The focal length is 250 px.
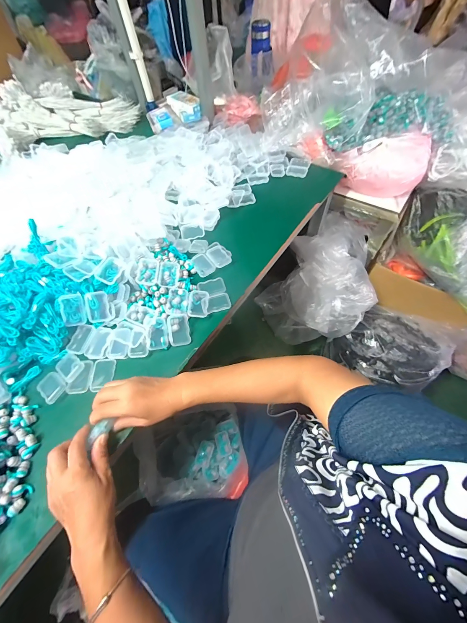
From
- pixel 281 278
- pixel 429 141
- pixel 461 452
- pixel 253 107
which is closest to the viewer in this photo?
pixel 461 452

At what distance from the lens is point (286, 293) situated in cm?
101.3

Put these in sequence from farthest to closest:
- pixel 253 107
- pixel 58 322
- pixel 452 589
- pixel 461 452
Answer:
pixel 253 107 > pixel 58 322 > pixel 461 452 > pixel 452 589

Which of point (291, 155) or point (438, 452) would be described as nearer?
point (438, 452)

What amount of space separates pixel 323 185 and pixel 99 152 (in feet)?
2.042

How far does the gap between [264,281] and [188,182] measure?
67.4 cm

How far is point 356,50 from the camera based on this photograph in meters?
0.598

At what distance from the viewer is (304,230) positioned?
869 mm

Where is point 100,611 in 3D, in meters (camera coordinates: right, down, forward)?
(-0.144, 0.324, 0.269)

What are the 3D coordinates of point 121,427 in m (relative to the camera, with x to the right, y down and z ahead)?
(-0.167, 0.173, 0.370)

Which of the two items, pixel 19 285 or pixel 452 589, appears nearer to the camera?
pixel 452 589

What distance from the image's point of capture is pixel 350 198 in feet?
2.467

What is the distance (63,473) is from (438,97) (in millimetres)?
1158

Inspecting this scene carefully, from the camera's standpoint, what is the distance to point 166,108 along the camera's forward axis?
0.825m

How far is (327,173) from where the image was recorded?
0.689 meters

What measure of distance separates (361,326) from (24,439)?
968mm

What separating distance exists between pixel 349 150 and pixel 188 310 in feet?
2.085

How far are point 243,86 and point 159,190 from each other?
2.620ft

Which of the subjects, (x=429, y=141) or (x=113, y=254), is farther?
(x=429, y=141)

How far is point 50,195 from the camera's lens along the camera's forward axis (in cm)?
59.8

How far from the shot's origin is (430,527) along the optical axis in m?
0.147

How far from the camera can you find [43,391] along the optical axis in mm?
417

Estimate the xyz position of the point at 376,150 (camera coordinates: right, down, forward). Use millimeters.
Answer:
(377, -424, 654)
